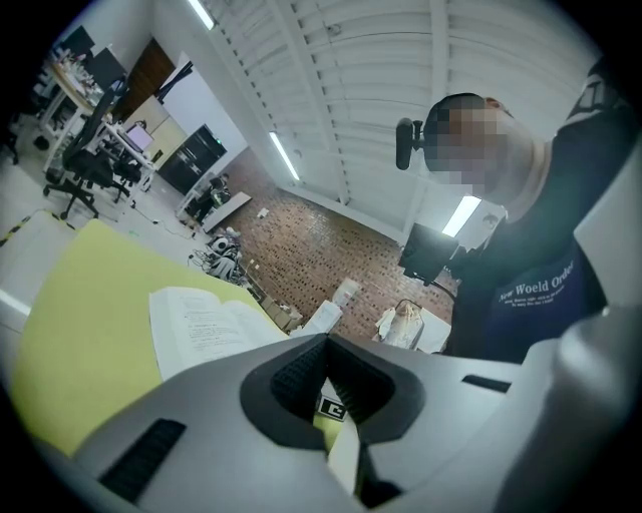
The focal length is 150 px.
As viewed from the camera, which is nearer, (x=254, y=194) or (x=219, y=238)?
(x=219, y=238)

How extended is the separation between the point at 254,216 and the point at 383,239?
3348mm

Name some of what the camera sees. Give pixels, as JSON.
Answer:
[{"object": "book", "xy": [196, 326]}]

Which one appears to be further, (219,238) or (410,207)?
(219,238)

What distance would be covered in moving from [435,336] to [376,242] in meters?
1.78

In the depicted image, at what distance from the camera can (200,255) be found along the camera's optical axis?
2.14 m

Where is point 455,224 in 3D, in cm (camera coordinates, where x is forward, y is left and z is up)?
(143.2, -154.2, 39.3)

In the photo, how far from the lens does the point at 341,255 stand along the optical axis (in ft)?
9.11

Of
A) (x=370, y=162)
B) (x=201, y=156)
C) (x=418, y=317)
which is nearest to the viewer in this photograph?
(x=418, y=317)

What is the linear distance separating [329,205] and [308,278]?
171.7 centimetres

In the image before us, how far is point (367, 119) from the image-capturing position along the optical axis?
1.45 meters

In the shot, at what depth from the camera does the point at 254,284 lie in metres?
3.02

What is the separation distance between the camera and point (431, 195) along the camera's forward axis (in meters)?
1.80

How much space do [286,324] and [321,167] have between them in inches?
117.58

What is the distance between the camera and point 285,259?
3.07m

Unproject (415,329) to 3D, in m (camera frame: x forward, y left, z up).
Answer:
(1.530, -1.071, -0.837)

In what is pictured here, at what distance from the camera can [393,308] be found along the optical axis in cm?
184.1

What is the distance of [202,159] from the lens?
17.320ft
